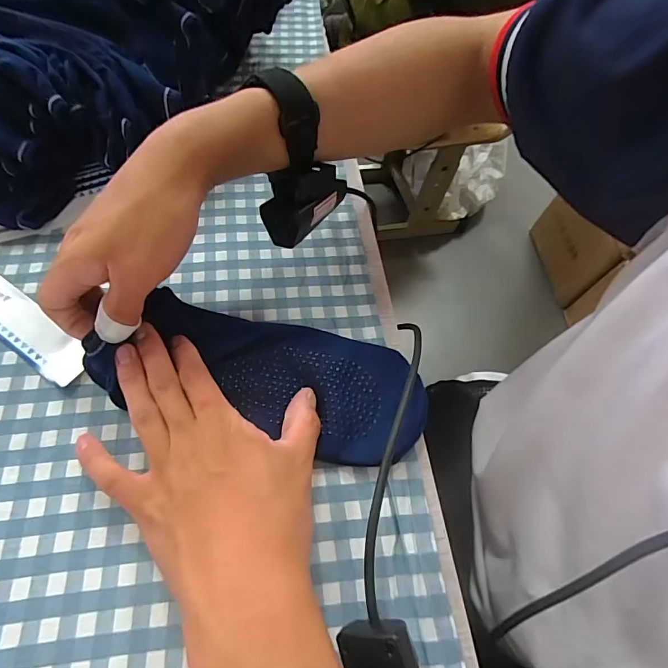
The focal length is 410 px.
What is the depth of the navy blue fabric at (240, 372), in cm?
27.6
